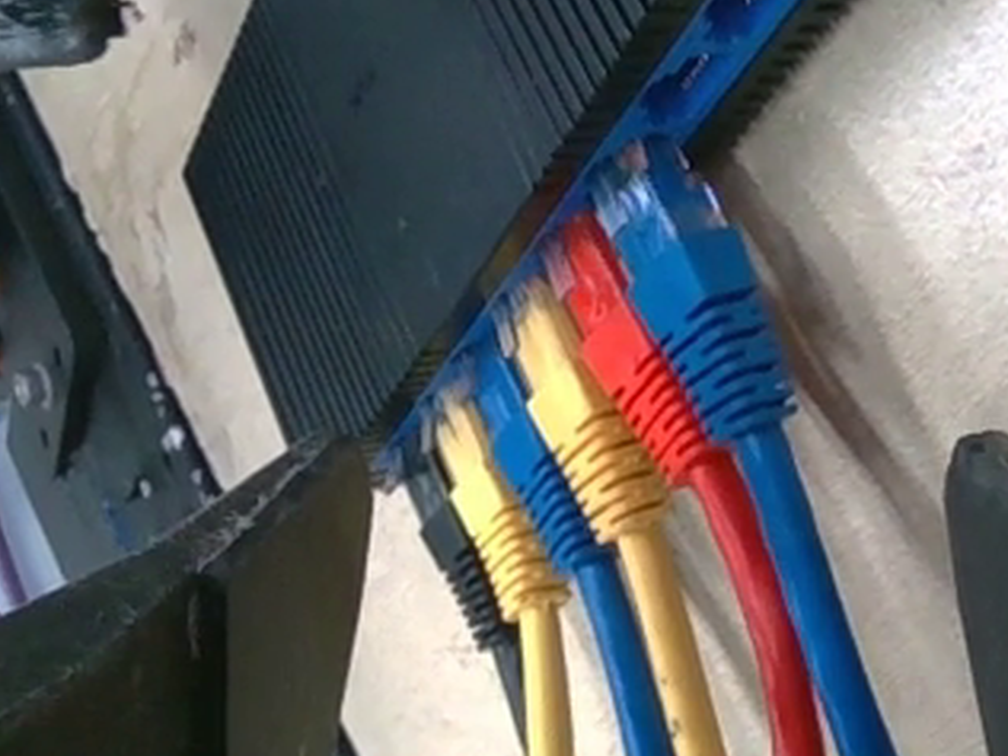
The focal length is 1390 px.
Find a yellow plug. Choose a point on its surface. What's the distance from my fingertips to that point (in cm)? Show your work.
Where the fingertips would meet: at (655, 558), depth ≈ 14.8 cm
Yellow plug: at (492, 515), depth ≈ 19.3 cm
Ahead = object depth - fingertip depth = 19.3 - 14.8 = 4.5 cm
Right of the fingertips ≈ -2.3 cm
Down from the fingertips ≈ 0.2 cm
Straight-line distance = √(ahead² + right² + down²) = √(4.5² + (-2.3)² + 0.2²) = 5.1 cm
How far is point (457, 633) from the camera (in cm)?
25.8
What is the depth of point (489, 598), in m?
0.209
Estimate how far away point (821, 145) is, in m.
0.162
